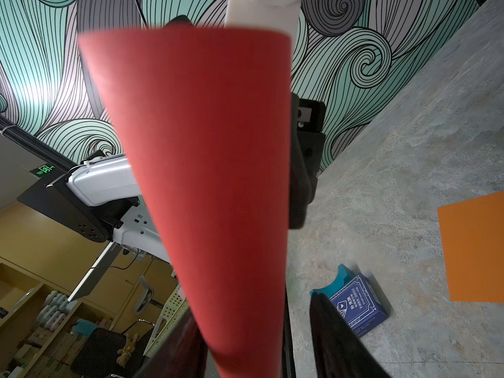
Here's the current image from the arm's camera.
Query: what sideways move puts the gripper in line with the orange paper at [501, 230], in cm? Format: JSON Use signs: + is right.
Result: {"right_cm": 25.7}
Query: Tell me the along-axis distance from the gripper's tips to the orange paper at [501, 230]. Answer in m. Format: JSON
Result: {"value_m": 0.123}
